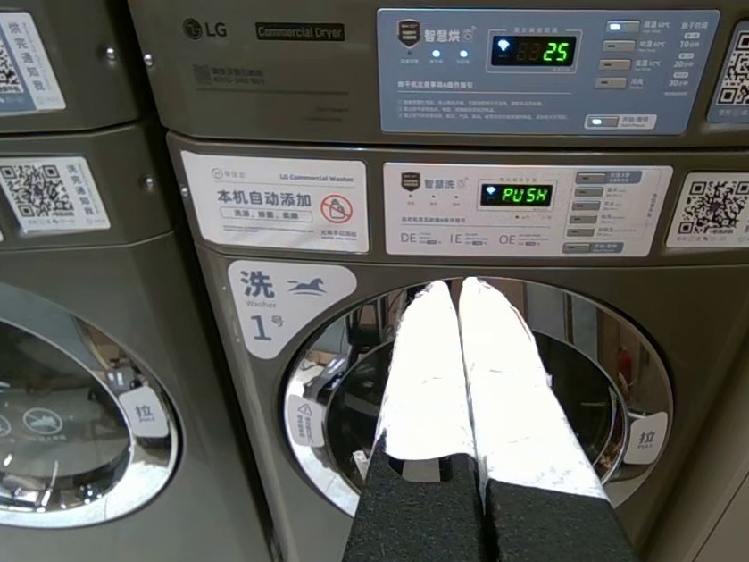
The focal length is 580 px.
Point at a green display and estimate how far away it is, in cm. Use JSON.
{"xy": [523, 195], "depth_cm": 56.7}
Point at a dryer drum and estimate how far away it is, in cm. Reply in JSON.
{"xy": [603, 363], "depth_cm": 71.4}
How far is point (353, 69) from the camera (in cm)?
49.8
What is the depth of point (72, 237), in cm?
64.6
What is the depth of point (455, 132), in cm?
52.8
